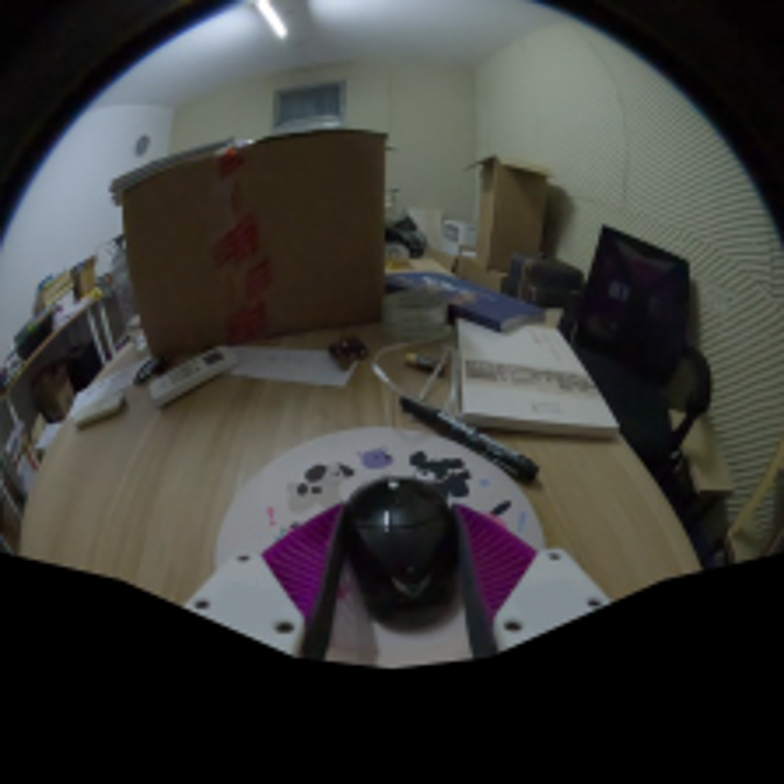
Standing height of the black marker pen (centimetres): 1.6
